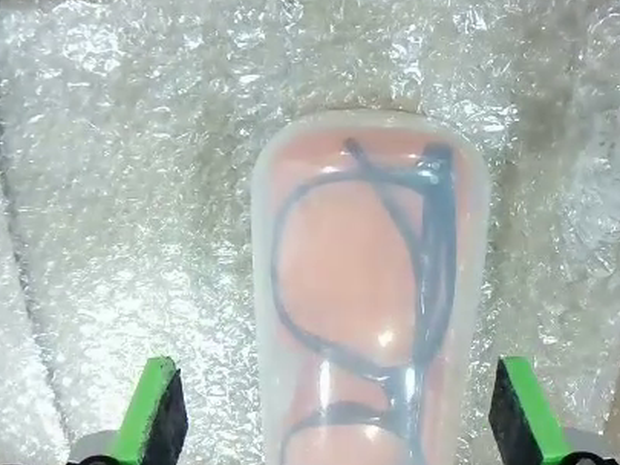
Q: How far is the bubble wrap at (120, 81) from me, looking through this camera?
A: 14.9 centimetres
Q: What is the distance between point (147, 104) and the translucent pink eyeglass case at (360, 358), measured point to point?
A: 9.4 centimetres
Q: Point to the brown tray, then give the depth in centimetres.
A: Not in this picture
